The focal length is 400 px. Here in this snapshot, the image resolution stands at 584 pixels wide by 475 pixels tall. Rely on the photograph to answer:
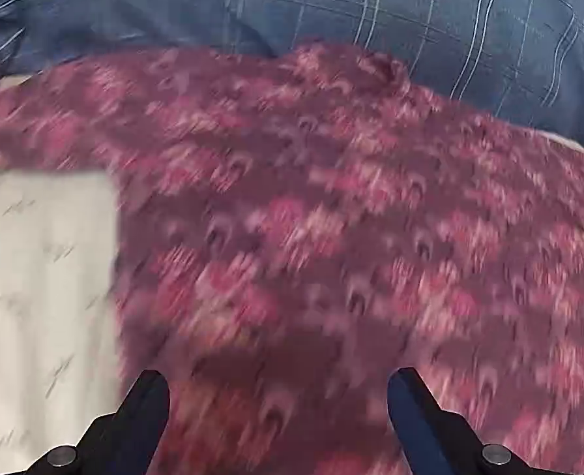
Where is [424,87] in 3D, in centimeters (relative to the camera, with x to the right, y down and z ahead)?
(19.7, -22.4, 54.5)

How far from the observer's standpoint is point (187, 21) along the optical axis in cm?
42.7

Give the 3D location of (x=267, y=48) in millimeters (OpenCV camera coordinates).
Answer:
(-29, -239, 469)

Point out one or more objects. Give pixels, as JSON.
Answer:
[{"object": "floral shirt", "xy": [337, 280]}, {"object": "cream cushion", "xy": [12, 314]}]

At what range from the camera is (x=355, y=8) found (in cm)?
47.4

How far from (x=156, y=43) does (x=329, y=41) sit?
22.0 centimetres

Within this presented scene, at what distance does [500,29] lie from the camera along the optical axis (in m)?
0.529

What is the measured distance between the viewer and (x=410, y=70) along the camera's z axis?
52.9 centimetres

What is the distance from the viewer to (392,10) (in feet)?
1.592

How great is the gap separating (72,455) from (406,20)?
59.5 centimetres

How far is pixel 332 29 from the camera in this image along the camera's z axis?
18.82 inches

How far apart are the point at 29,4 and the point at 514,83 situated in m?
0.721

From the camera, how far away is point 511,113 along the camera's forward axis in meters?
0.596

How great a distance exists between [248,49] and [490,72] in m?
0.388

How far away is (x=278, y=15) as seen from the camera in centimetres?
45.4
